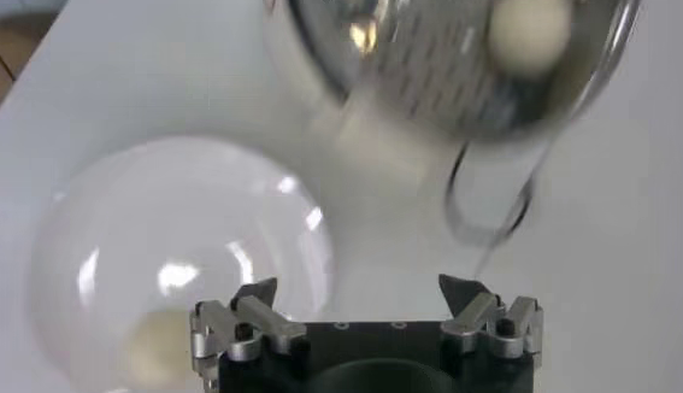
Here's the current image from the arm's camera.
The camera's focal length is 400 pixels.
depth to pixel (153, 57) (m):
0.404
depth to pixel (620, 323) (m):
0.678
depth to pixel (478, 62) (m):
0.364
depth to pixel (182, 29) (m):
0.409
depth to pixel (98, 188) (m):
0.395
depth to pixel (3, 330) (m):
0.397
